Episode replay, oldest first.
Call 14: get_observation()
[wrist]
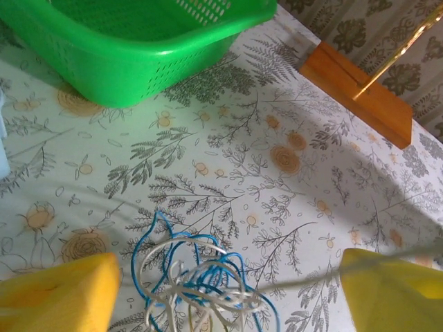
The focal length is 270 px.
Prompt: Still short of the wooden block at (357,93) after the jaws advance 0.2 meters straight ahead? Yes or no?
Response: Yes.

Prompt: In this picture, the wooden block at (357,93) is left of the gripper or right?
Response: right

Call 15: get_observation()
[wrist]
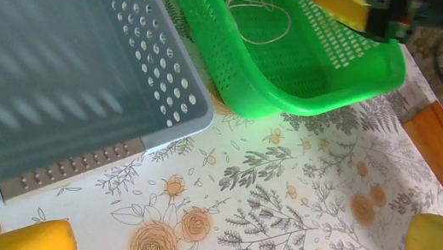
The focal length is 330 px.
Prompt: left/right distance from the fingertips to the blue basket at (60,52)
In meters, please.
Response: left by 0.159

